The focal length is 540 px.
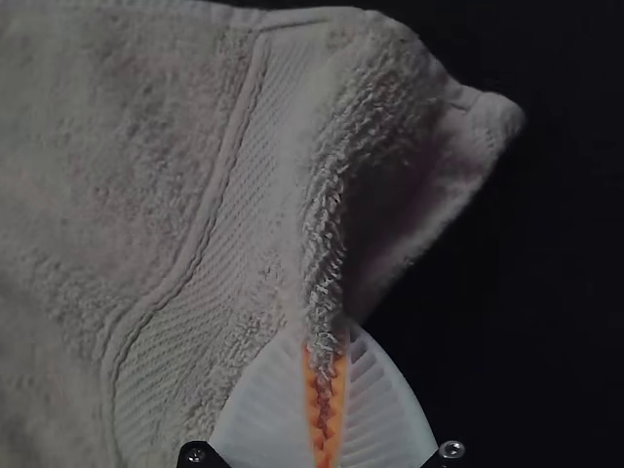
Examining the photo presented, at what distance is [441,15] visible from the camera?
0.472ft

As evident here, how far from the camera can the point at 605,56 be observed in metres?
0.129

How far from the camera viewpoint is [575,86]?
0.131 m

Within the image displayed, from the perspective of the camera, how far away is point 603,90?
12.9 centimetres

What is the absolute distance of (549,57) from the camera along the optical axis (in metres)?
0.134

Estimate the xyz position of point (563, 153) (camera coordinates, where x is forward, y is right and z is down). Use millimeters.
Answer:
(130, 66, -25)

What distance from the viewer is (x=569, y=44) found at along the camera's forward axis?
0.436 feet

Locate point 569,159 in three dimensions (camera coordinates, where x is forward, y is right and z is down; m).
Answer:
(0.129, 0.068, -0.023)

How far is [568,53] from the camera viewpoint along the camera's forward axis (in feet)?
0.436

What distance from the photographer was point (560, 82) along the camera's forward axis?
0.133m

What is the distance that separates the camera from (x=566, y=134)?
13.0 centimetres
